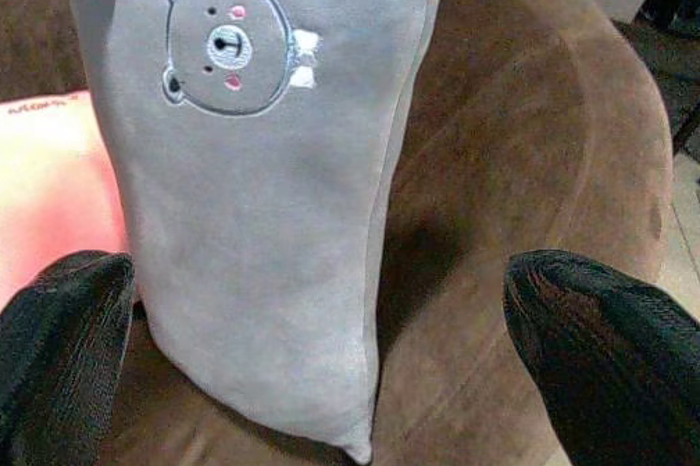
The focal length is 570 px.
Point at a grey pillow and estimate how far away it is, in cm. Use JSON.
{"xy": [265, 158], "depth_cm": 32.5}
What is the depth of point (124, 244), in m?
0.530
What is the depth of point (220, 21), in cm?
29.6
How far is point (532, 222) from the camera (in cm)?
40.9
